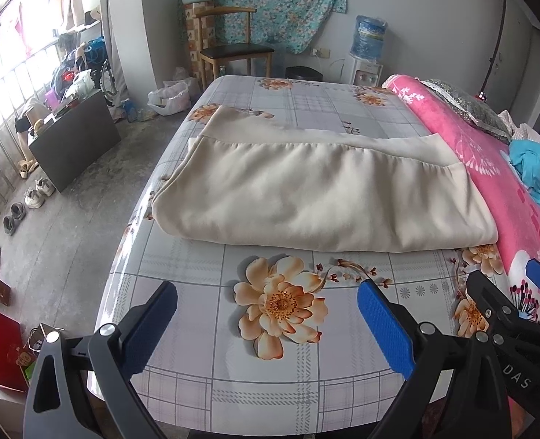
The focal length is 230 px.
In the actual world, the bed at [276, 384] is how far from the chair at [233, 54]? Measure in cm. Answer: 147.5 cm.
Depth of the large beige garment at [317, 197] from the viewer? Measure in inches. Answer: 10.6 in.
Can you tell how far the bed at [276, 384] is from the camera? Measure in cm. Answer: 17.2 cm.
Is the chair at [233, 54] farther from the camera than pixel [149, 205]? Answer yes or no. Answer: Yes.
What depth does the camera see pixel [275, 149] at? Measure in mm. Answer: 307 mm.
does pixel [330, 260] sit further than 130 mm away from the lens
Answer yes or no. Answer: Yes.
